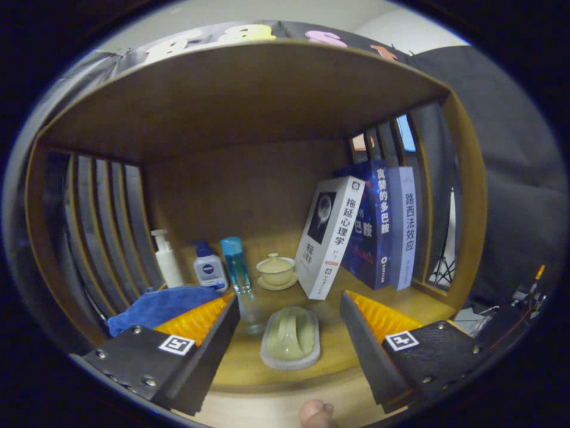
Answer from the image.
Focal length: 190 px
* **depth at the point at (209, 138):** 34.3 cm
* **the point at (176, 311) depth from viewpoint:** 21.6 cm
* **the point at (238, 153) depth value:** 43.6 cm
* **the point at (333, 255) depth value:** 30.8 cm
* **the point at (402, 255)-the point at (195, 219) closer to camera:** the point at (402, 255)
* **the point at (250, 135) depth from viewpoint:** 37.7 cm
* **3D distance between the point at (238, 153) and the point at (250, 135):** 7.5 cm
